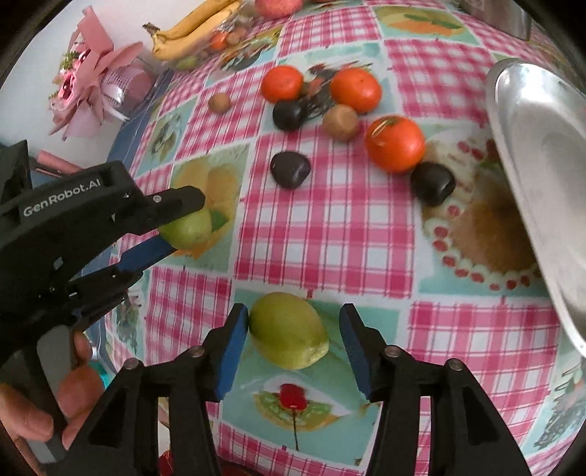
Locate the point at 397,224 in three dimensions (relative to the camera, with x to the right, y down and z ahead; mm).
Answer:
(61, -16, 120)

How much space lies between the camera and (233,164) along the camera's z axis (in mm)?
183

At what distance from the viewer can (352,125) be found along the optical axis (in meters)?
0.124

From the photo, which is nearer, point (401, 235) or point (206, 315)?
point (401, 235)

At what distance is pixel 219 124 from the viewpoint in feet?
0.675

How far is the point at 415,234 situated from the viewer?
0.115m

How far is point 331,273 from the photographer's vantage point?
133mm

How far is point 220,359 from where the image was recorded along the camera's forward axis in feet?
0.234

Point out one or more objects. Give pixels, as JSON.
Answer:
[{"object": "steel plate", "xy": [541, 154]}]

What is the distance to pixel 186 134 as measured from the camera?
0.764 feet

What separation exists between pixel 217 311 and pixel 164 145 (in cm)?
24.9

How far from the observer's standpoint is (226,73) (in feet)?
0.735

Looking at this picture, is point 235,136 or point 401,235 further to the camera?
point 235,136

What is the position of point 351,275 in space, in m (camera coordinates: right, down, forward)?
(0.034, 0.014, 0.127)

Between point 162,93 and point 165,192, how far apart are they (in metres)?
0.424

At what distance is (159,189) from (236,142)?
0.406 feet

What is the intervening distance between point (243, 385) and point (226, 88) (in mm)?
314

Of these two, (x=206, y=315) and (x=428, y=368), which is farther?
(x=206, y=315)
